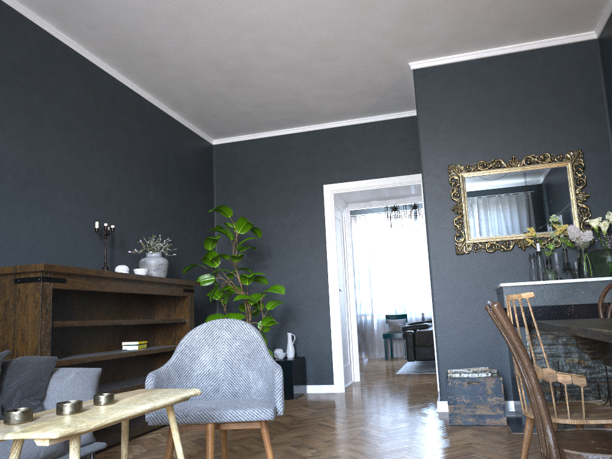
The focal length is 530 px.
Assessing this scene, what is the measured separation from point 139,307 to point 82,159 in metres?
1.34

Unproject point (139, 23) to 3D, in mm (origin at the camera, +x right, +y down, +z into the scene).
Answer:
(-1229, -1582, 3912)

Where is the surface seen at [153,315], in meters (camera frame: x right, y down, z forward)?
(-1.38, 0.70, 4.81)

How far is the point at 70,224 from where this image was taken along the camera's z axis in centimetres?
392

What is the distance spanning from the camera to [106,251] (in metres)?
4.08

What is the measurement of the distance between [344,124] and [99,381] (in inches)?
146

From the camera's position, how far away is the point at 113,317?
4247mm

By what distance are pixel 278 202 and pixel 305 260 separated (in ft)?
2.48

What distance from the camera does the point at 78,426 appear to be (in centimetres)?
136

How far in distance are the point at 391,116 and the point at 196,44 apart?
248cm

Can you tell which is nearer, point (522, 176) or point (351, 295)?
point (522, 176)

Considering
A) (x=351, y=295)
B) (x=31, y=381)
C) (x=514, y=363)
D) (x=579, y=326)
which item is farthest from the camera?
(x=351, y=295)

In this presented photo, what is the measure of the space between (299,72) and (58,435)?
160 inches

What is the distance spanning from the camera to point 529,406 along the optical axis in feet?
7.38

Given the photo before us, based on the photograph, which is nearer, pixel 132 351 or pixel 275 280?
pixel 132 351

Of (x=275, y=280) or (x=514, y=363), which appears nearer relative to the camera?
(x=514, y=363)

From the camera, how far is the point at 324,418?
13.9 ft

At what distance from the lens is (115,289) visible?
3.68 meters

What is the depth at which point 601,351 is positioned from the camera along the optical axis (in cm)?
236

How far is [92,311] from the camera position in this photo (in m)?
4.00

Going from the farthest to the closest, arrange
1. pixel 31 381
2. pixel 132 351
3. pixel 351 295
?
pixel 351 295 > pixel 132 351 > pixel 31 381

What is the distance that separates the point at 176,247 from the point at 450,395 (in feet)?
9.99

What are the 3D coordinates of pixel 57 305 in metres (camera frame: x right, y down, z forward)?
(-1.72, 0.47, 3.66)
